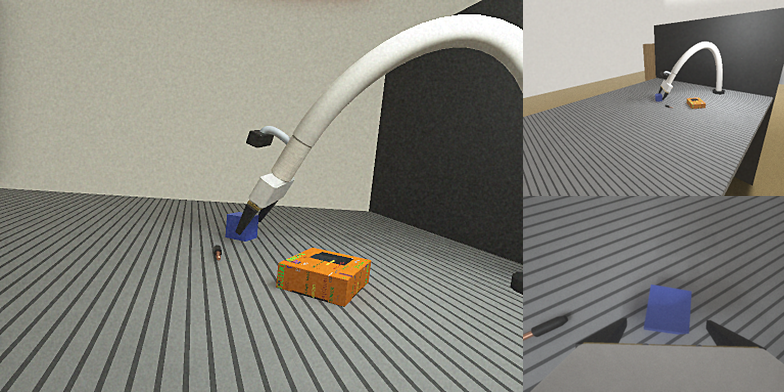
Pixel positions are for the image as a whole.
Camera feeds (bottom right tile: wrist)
Q: What depth does the camera see the spot at <609, 322> at? A rough figure will do. Don't use digits.
A: Seven inches.
Q: What depth does the camera see the cube at <668, 310> at? A rough figure will do. Don't use digits.
A: Five inches.
Q: What depth does the camera see the spot at <759, 266> at? A rough figure will do. Don't use digits.
A: Eight inches.
Q: What depth does the camera see the plug at <539, 330> at? A rough figure will do. Don't use digits.
A: Six inches.
Q: What depth does the camera see the spot at <713, 209> at? A rough figure will do. Don't use digits.
A: Ten inches.
Q: What depth does the camera see the spot at <751, 335> at? A rough figure will do. Don't use digits.
A: Seven inches.
Q: The spot at <579, 265> is how far from the camera? A rough figure will do. Don't use digits.
A: Eight inches.
